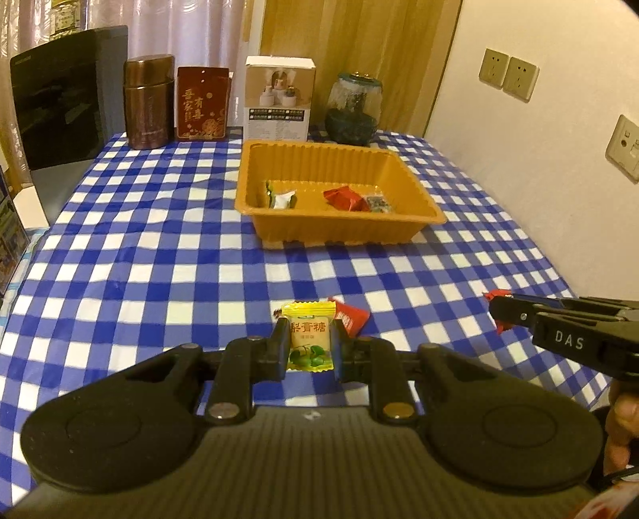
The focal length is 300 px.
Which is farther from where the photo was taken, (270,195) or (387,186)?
(387,186)

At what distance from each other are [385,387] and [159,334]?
0.256 meters

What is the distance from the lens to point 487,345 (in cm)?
30.0

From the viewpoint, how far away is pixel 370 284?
352 millimetres

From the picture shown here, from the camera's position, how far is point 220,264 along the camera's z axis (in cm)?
34.2

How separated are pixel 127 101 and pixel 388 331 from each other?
0.611m

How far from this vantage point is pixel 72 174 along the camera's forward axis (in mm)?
653

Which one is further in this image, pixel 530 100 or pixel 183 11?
pixel 183 11

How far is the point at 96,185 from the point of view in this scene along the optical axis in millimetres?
416

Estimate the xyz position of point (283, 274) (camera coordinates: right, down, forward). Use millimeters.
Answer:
(-32, 26, 347)

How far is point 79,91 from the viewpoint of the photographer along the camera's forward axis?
20.10 inches

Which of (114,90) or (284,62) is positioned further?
(114,90)

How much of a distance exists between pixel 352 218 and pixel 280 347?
0.846ft

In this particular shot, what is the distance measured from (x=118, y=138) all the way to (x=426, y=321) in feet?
2.372

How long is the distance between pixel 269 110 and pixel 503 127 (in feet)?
1.699

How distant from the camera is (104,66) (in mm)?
531

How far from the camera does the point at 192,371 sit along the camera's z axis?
78 mm

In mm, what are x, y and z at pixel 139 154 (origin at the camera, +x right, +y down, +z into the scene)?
(-351, -201, 512)

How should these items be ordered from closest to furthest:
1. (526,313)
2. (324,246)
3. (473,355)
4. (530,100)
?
1. (526,313)
2. (473,355)
3. (324,246)
4. (530,100)

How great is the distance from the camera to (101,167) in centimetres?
45.9

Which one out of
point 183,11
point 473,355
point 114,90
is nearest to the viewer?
point 473,355

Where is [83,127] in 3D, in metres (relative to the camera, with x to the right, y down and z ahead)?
(-0.625, -0.345, 0.584)

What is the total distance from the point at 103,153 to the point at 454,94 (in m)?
0.877
